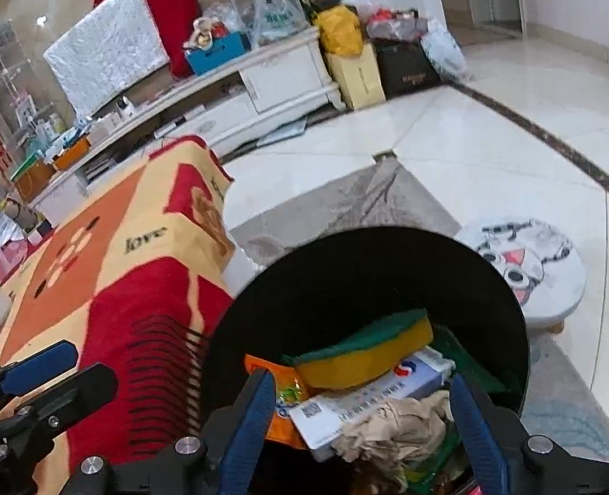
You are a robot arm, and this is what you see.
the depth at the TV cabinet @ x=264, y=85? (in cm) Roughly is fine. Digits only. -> 163
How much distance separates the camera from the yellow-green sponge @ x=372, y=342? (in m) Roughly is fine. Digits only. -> 0.25
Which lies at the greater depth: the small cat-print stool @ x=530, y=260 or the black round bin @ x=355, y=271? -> small cat-print stool
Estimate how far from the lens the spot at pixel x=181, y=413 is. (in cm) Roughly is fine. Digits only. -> 21
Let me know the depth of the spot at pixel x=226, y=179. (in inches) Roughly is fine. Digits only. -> 24
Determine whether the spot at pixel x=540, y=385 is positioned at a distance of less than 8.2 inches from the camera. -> no
